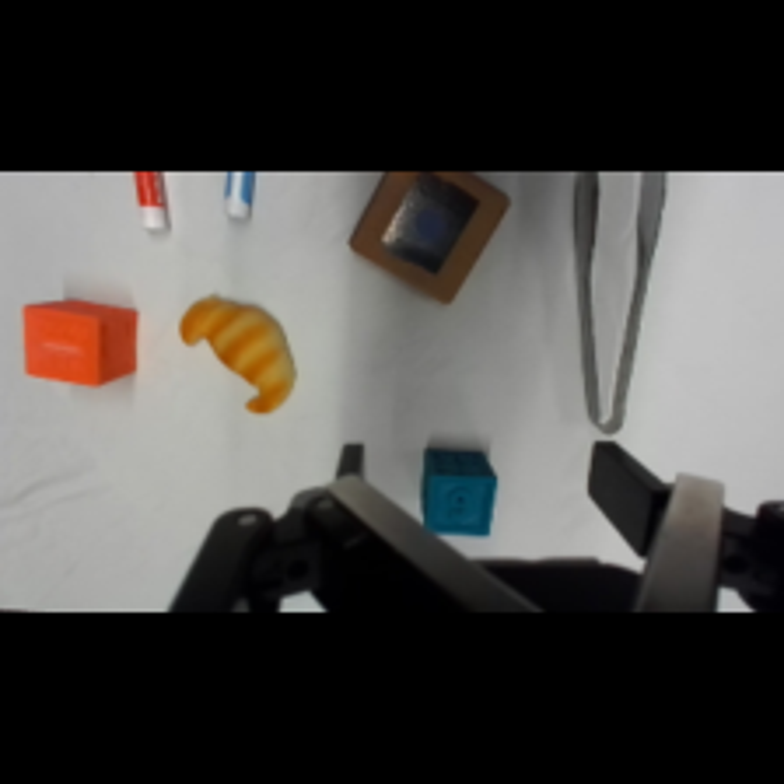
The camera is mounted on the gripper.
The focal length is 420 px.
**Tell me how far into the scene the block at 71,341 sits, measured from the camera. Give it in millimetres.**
317mm or so.

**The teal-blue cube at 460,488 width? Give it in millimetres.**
Approximately 59mm.

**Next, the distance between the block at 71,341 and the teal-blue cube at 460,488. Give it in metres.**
Just about 0.321m.

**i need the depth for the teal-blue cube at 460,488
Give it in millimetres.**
Roughly 351mm from the viewpoint.

